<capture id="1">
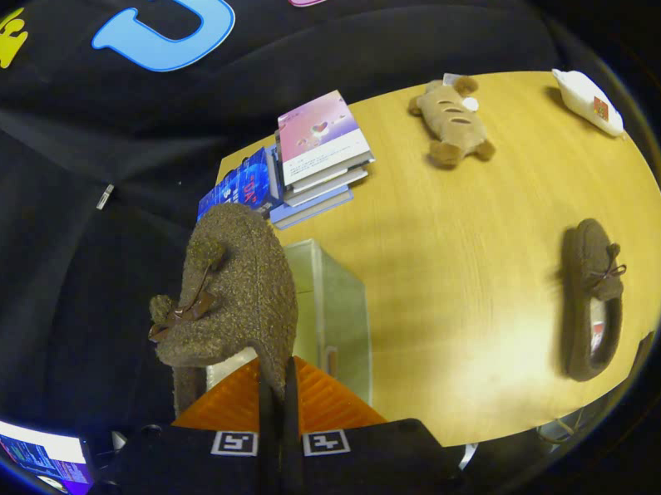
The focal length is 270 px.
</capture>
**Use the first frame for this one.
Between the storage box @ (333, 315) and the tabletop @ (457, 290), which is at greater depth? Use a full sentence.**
Seen from the camera, of the storage box @ (333, 315) and the tabletop @ (457, 290) the further one is the tabletop.

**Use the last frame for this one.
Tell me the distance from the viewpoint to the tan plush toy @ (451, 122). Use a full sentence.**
The camera's distance to the tan plush toy @ (451, 122) comes out to 0.391 metres.

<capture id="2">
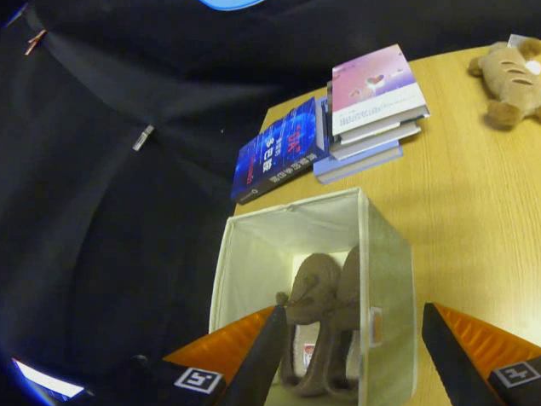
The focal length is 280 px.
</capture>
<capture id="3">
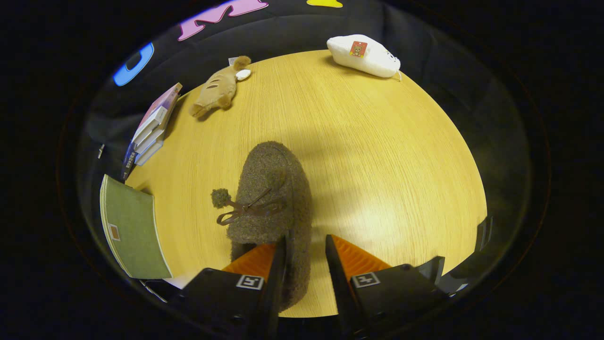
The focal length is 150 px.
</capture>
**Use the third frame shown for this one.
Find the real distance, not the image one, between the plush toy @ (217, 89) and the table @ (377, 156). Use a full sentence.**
The straight-line distance between the plush toy @ (217, 89) and the table @ (377, 156) is 0.376 metres.

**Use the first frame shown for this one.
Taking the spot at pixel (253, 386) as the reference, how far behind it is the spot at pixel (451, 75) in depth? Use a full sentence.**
The front-to-back separation from the spot at pixel (253, 386) back to the spot at pixel (451, 75) is 0.302 metres.

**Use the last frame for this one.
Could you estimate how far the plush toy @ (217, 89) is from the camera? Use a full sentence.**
The plush toy @ (217, 89) has a depth from the camera of 0.264 metres.

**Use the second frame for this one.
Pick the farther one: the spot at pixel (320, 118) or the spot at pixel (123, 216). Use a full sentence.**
Of the two, the spot at pixel (320, 118) and the spot at pixel (123, 216), the farther is the spot at pixel (123, 216).

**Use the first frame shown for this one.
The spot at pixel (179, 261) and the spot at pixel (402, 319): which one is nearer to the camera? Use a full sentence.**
Of the two, the spot at pixel (179, 261) and the spot at pixel (402, 319), the one nearest the camera is the spot at pixel (402, 319).

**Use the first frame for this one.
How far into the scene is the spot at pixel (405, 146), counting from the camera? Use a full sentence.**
From the lens, the spot at pixel (405, 146) is about 0.499 metres away.

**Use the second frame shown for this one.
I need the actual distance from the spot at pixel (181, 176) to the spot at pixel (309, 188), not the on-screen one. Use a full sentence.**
Measured point to point, the spot at pixel (181, 176) and the spot at pixel (309, 188) are 0.641 metres apart.

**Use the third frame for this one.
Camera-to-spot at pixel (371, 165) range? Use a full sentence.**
Seen from the camera, the spot at pixel (371, 165) lies at a depth of 0.211 metres.

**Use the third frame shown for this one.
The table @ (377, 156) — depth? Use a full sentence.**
Measured from the camera, the table @ (377, 156) is 0.214 metres away.

